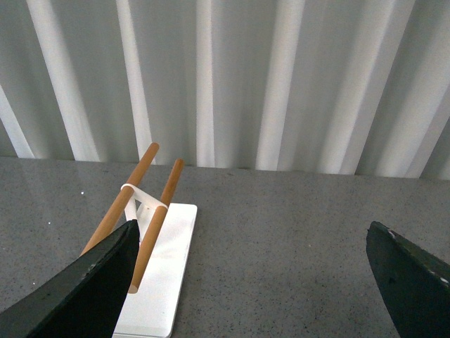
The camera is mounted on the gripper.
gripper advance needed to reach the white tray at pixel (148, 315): 142 millimetres.
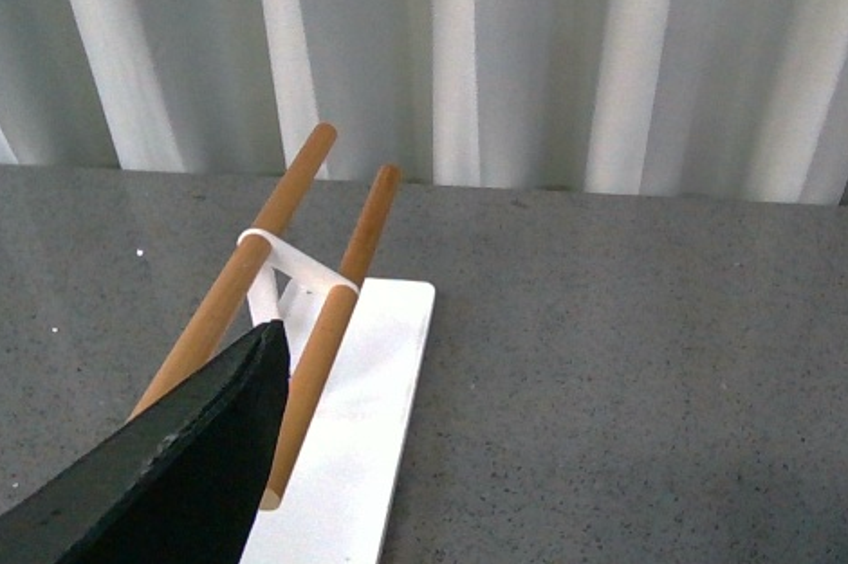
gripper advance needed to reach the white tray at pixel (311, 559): 145 millimetres.
